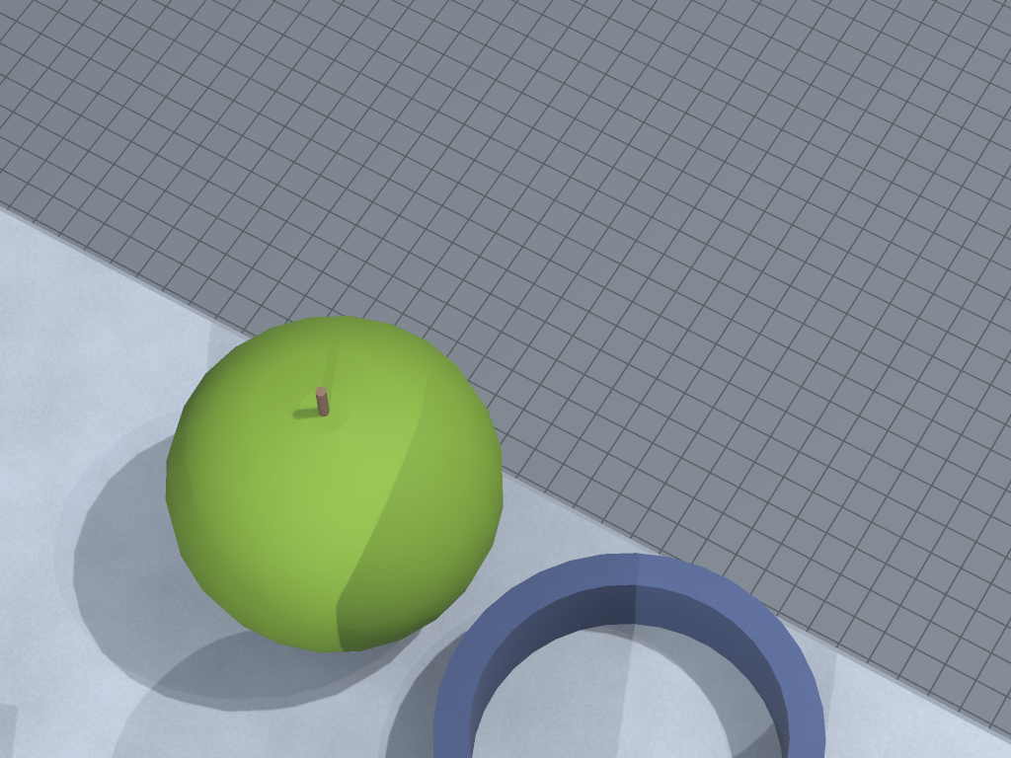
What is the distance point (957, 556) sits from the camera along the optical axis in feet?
4.664

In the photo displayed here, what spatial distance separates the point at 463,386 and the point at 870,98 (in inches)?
34.68

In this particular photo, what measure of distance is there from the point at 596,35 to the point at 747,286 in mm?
173

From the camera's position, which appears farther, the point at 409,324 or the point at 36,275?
the point at 409,324

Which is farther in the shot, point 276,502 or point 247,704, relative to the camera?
point 247,704

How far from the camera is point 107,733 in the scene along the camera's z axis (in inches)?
28.50

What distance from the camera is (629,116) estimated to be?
1.544m

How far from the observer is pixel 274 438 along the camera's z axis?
67.8 cm

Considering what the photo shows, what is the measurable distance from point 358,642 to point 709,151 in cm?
86.7

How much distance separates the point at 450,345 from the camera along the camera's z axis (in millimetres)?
1481

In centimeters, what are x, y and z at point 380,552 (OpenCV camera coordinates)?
(-2.9, 4.0, 67.7)

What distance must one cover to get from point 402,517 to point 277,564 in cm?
3.1

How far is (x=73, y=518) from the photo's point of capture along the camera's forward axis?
2.466ft

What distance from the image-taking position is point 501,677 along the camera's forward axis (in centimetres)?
72.5

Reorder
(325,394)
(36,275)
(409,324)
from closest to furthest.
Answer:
(325,394)
(36,275)
(409,324)

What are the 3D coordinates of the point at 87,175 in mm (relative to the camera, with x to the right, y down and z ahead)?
(-218, -106, 1533)

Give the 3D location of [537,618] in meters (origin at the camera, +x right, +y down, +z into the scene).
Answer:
(0.008, 0.058, 0.715)

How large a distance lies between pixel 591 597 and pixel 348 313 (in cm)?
78.5

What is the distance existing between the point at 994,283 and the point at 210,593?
0.858m

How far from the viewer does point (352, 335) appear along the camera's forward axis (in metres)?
0.696

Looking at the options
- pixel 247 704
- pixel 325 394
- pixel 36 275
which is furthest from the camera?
pixel 36 275

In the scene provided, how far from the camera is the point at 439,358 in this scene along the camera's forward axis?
0.703 metres
